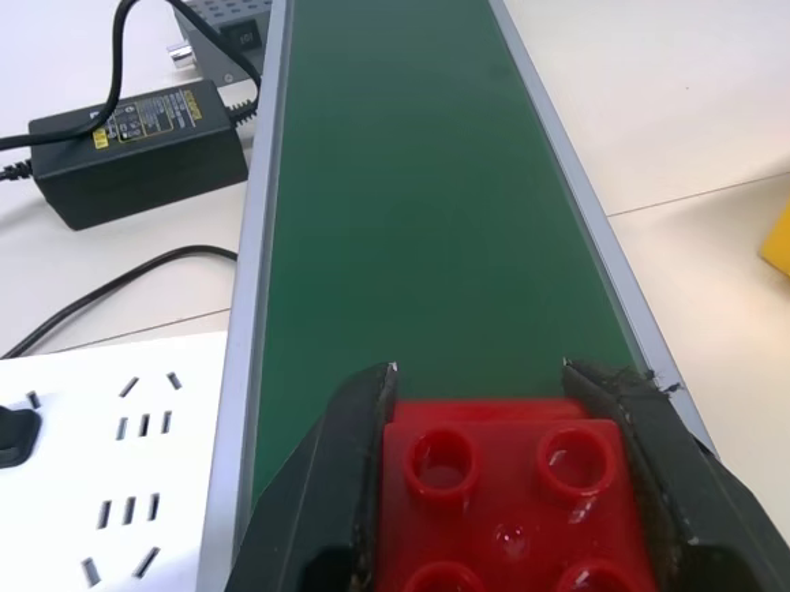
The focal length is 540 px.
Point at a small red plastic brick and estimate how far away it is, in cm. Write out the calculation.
Location: (510, 549)
Edges: (379, 527), (639, 527)
Apparent size = 639 - 379 = 260 px
Physical size: about 3.3 cm
Distance from the camera = focal length * physical size / apparent size = 540 * 3.3 / 260 = 6.9 cm
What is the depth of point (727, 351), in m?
0.219
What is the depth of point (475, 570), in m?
0.067
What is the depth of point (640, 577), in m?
0.066
